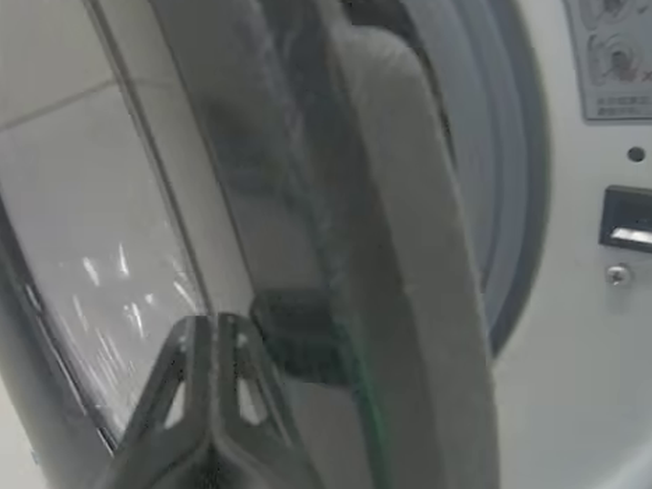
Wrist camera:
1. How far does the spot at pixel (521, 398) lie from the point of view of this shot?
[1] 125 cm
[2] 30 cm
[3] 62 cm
2
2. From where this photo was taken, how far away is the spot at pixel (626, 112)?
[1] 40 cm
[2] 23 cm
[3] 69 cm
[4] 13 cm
2
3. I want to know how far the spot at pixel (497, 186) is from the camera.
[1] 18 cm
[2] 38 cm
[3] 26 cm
3
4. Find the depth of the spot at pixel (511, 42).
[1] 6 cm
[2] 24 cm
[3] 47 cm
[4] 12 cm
2
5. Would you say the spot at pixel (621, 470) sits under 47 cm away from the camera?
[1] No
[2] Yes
2
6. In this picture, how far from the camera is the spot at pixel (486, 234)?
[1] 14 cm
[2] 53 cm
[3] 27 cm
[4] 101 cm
3
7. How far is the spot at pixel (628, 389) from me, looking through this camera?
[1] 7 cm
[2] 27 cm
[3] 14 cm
2
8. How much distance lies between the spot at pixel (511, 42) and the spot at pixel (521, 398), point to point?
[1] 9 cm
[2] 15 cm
2
